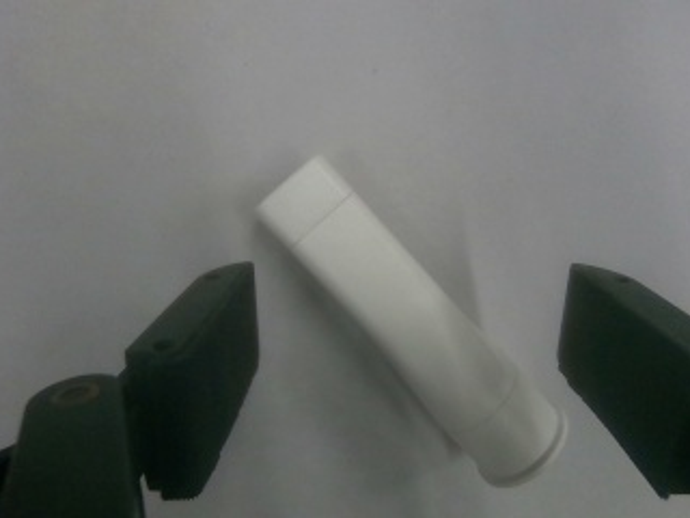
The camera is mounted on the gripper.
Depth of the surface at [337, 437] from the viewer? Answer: Approximately 0.124 m
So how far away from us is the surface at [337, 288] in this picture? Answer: Approximately 0.105 m
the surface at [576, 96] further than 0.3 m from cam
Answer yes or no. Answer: No
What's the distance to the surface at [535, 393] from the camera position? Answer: Approximately 0.110 m
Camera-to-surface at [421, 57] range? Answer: Approximately 0.126 m
